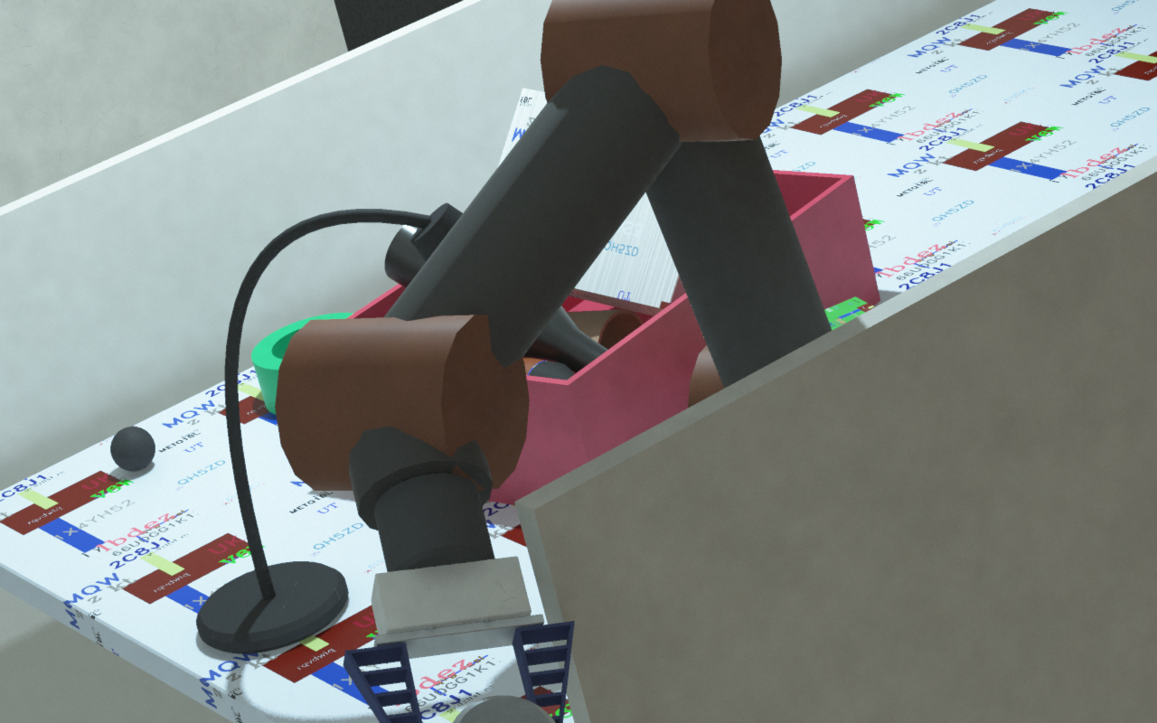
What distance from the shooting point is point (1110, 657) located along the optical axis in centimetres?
226.5

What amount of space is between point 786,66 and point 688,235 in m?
1.324

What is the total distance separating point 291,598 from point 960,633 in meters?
0.635

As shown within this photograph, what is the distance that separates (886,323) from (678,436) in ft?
0.555

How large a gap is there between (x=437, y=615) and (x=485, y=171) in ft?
4.432

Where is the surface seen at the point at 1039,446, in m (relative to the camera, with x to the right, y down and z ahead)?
(0.303, 0.056, 2.184)

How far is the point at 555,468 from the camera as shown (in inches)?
104.18

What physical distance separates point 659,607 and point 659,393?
26.26 inches

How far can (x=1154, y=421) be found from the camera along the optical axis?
88.30 inches

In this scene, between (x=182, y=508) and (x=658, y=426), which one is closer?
(x=658, y=426)

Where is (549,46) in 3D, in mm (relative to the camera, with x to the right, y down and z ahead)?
(-18, -198, 2089)

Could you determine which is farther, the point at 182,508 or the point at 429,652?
the point at 182,508

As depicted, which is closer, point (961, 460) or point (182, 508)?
point (961, 460)

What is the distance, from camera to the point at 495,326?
202.6cm

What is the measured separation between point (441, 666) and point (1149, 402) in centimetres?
57.9

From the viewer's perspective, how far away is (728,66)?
2.060 m

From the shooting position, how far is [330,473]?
2.031 meters

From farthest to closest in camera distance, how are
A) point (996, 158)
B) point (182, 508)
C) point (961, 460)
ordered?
1. point (996, 158)
2. point (182, 508)
3. point (961, 460)

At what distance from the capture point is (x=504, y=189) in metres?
2.050

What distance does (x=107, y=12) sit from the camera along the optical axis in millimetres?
4233

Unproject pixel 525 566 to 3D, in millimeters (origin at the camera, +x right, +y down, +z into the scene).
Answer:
(-41, 160, 2595)

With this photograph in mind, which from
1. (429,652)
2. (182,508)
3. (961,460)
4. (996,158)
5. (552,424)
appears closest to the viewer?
(429,652)

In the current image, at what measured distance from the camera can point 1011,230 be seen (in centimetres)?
297.2
